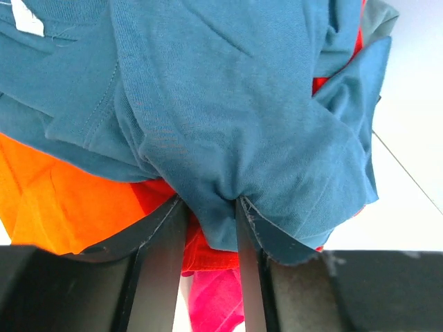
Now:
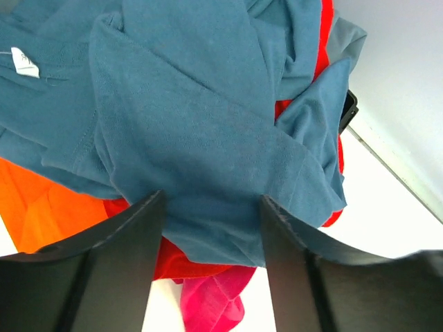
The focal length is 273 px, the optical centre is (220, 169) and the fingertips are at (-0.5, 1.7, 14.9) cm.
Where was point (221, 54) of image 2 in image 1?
[262, 16]
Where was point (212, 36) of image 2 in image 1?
out of view
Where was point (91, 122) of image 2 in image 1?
[108, 88]
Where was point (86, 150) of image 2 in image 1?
[101, 120]
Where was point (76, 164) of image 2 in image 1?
[89, 137]
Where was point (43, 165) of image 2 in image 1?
[47, 138]
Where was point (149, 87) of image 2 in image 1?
[179, 47]
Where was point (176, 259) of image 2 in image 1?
[198, 248]
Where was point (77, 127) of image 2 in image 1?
[90, 93]
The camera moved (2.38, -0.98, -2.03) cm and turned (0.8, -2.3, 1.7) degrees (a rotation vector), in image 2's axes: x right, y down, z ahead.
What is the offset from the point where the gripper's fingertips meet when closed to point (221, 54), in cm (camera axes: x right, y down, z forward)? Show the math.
Same point in image 1: (262, 16)
Lens distortion: small
With the camera's turn undone = (262, 16) rotated by (-0.8, 2.3, -1.7) degrees = (268, 19)
Parallax in x = 268 - 221 = 47 px
Pixels from centre = 268 - 220 = 48 px
Depth = (focal length × move right - pixels from centre × move ahead) / parallax = (273 × 2.38 - 48 × (-2.03)) / 47 = (649.74 - (-97.44)) / 47 = 747.18 / 47 = 15.9 cm
Right of the camera = (x - centre x) × depth / focal length = (221 - 220) × 15.9 / 273 = 0.1 cm
Down from the camera = (y - centre y) × depth / focal length = (54 - 169) × 15.9 / 273 = -6.7 cm
Offset = (right, down, depth) - fingertips = (0.1, -6.7, 15.9) - (-0.5, 1.7, 14.9) = (0.6, -8.4, 1.0) cm
Between the fingers? no
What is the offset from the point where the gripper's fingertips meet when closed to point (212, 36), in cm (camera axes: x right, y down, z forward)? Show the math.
Same point in image 1: out of view, so can't triangulate
Estimated depth ≈ 15.5 cm
Right of the camera = (x - centre x) × depth / focal length = (212 - 220) × 15.5 / 273 = -0.5 cm
Down from the camera = (y - centre y) × depth / focal length = (36 - 169) × 15.5 / 273 = -7.6 cm
Offset = (right, down, depth) - fingertips = (-0.5, -7.6, 15.5) - (-0.5, 1.7, 14.9) = (0.0, -9.3, 0.6) cm
Between the fingers? no
